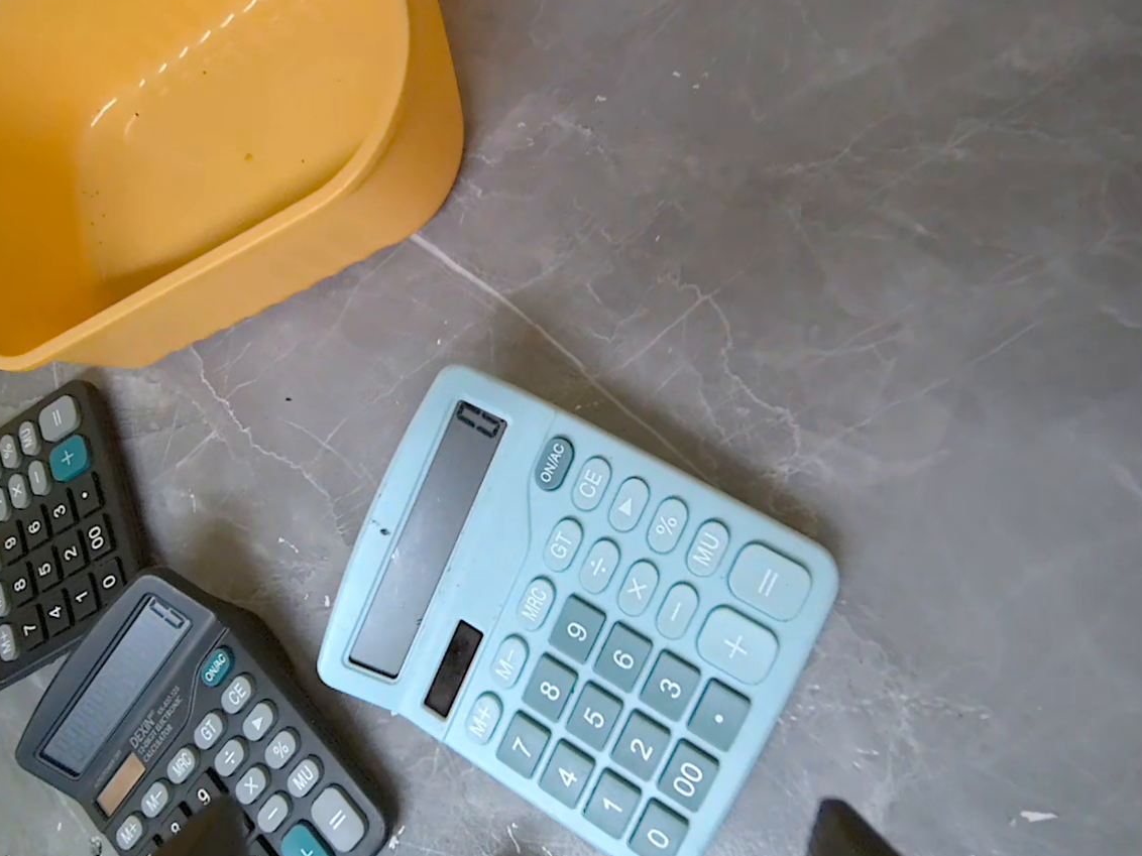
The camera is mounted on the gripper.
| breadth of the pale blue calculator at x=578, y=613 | 14.8 centimetres |
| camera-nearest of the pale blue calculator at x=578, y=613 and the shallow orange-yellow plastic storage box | The pale blue calculator |
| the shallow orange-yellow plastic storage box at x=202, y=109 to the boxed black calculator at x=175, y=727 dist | 27.9 centimetres |
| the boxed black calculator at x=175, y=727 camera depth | 29.7 centimetres |
